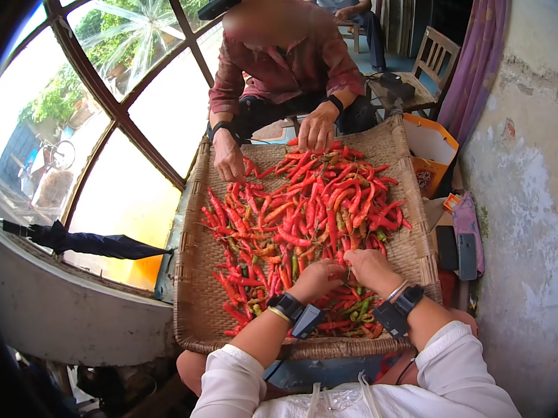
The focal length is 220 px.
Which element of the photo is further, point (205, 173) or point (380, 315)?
point (205, 173)

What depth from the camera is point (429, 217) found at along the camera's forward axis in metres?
0.613

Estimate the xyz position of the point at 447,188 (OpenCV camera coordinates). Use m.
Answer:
(0.825, -0.096, 0.815)

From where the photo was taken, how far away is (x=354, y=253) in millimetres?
409

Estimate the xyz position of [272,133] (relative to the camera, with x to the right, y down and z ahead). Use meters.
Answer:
(-0.045, -0.441, 1.203)

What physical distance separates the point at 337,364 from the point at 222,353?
0.550 m

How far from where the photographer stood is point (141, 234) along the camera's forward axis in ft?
2.900

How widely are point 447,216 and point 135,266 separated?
131.3cm

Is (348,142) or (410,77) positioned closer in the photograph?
(348,142)

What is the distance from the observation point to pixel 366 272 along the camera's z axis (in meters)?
0.366

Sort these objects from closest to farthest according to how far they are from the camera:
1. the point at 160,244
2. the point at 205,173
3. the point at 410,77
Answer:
1. the point at 205,173
2. the point at 410,77
3. the point at 160,244

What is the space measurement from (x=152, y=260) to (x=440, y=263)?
3.991 feet

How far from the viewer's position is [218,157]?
0.534 m

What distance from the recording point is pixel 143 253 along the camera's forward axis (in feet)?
2.661

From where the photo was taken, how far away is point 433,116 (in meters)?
0.728

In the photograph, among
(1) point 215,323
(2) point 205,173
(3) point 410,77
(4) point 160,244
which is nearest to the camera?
(1) point 215,323

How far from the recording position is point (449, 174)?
758 mm

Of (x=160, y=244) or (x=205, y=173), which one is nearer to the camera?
(x=205, y=173)

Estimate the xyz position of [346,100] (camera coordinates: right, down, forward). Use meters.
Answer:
(0.181, -0.302, 0.519)

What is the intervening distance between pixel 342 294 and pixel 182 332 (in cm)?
37.9

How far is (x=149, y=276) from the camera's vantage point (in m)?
0.883

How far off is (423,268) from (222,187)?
1.903 feet

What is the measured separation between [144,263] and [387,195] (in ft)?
3.429
